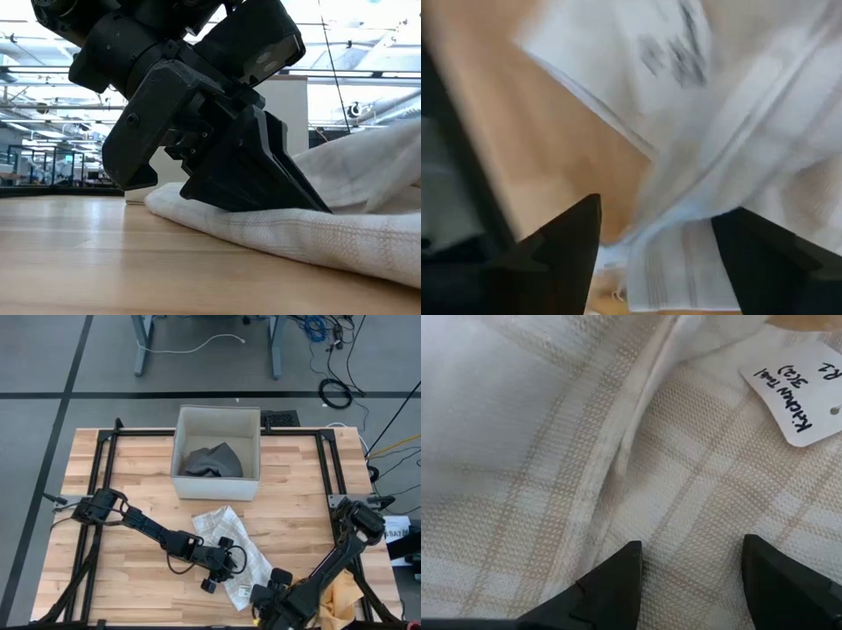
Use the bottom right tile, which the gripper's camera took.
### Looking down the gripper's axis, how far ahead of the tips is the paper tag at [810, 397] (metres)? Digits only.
0.026

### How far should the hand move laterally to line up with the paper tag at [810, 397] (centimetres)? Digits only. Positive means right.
4.1

